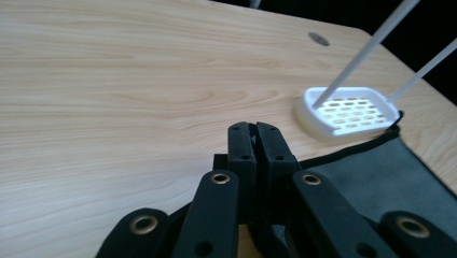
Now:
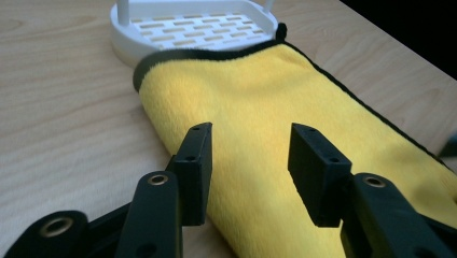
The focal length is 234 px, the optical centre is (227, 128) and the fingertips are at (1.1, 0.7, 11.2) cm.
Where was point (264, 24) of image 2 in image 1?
[386, 111]
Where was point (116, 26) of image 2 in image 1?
[310, 108]
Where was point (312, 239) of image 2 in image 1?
out of view
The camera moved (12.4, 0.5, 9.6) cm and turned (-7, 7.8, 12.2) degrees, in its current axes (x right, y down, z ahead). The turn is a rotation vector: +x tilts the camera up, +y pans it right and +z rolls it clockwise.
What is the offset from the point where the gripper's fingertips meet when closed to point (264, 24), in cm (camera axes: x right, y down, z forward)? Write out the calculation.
Match in image 1: (386, 111)
Lens distortion: small
Without the rotation = (386, 111) rotated by (7, -7.8, -12.2) degrees = (337, 56)
Parallax in x = 337 - 264 = 73 px
Pixels from centre = 337 - 227 = 110 px
Depth = (focal length * move right - pixels from centre * move ahead) / parallax = (234 * 12.4 - 110 * 9.6) / 73 = (2901.6 - 1056) / 73 = 1845.6 / 73 = 25.3 cm
Right of the camera ≈ 4.0 cm
Down from the camera ≈ -11.4 cm
Offset = (right, down, depth) - fingertips = (4.0, -11.4, 25.3) - (1.1, 0.7, 11.2) = (2.9, -12.1, 14.1) cm
If I closed now, would that point be between the fingertips? no
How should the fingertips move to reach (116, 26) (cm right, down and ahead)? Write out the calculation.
Match in image 1: (310, 108)
Lens distortion: small
Without the rotation = (310, 108) rotated by (7, -7.8, -12.2) degrees = (268, 67)
Parallax in x = 268 - 116 = 152 px
Pixels from centre = 268 - 227 = 41 px
Depth = (focal length * move right - pixels from centre * move ahead) / parallax = (234 * 12.4 - 41 * 9.6) / 152 = (2901.6 - 393.6) / 152 = 2508 / 152 = 16.5 cm
Right of the camera = (x - centre x) * depth / focal length = (116 - 227) * 16.5 / 234 = -7.8 cm
Down from the camera = (y - centre y) * depth / focal length = (26 - 128) * 16.5 / 234 = -7.2 cm
Offset = (right, down, depth) - fingertips = (-7.8, -7.2, 16.5) - (1.1, 0.7, 11.2) = (-8.9, -7.9, 5.3) cm
If I closed now, would that point be between the fingertips? no
